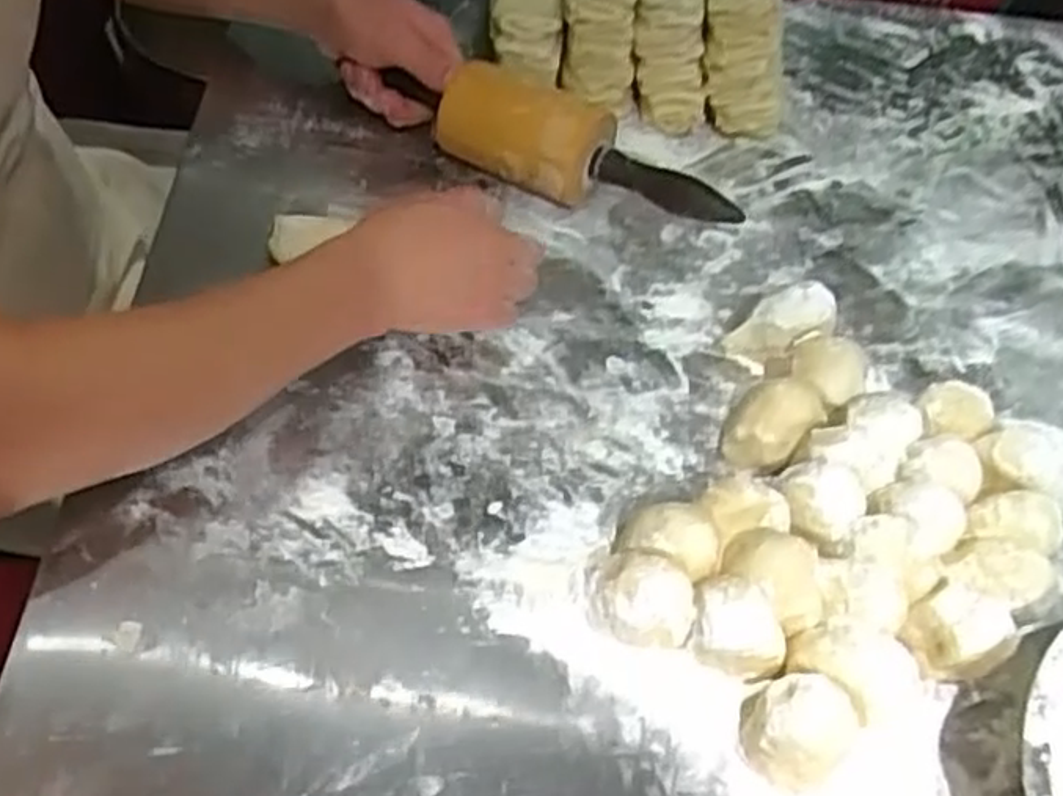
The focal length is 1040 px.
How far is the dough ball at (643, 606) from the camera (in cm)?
58.8
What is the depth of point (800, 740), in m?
0.532
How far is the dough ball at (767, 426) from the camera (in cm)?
65.8
